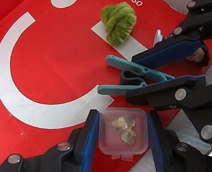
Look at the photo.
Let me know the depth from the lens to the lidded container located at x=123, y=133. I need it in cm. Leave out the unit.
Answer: 11.2
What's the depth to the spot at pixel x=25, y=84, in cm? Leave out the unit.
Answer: 14.0
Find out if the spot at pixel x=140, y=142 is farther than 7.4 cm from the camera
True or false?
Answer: true
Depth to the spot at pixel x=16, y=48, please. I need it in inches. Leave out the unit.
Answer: 5.9
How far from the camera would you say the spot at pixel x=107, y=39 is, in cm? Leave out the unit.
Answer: 14.8
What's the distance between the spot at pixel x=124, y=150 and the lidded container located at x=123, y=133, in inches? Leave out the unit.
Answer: 0.5
